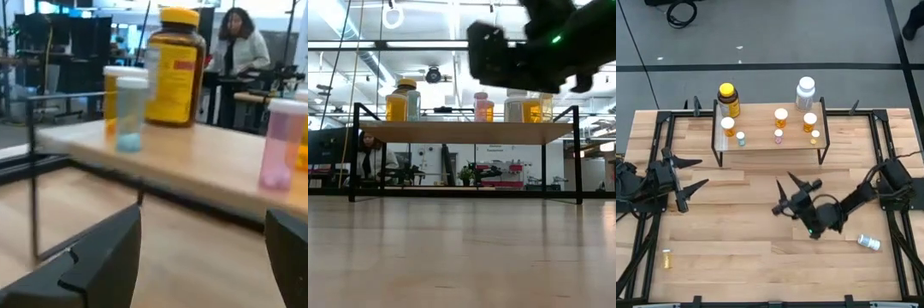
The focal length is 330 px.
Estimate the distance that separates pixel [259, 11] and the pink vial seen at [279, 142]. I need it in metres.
4.590 meters
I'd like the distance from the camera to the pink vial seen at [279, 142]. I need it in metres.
0.219 meters
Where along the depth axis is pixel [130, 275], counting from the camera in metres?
0.090 meters
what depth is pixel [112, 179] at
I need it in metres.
0.610 meters
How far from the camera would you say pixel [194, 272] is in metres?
0.364 meters
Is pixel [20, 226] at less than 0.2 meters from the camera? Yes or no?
No
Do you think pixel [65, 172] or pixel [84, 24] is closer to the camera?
Pixel [65, 172]
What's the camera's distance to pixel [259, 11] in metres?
4.215 meters
